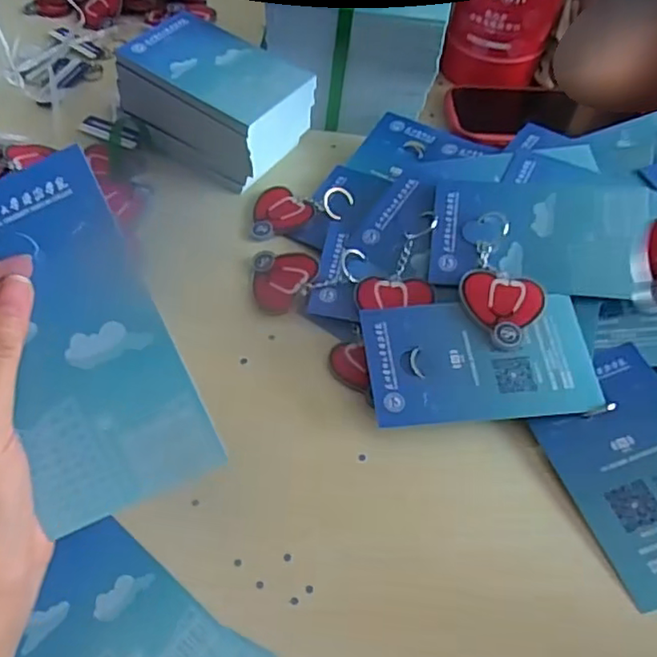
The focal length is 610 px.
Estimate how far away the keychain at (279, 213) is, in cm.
47.3
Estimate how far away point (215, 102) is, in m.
0.454
